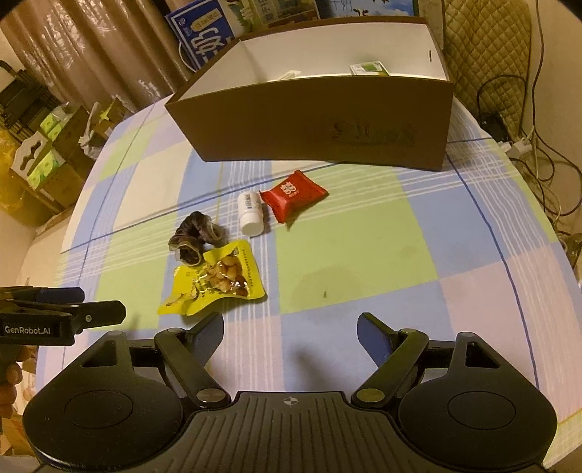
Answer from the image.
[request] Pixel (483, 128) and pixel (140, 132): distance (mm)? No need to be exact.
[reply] 949 millimetres.
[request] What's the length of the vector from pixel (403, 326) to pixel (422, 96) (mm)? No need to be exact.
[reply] 206 millimetres.
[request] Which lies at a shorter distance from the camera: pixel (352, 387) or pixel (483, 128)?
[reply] Pixel (352, 387).
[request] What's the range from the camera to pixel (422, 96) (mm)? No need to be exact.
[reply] 197 millimetres.
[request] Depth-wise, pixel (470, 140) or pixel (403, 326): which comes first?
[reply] Pixel (403, 326).
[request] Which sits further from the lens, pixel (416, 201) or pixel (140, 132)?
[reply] Pixel (140, 132).
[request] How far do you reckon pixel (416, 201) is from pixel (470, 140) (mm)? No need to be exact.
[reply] 141 millimetres.
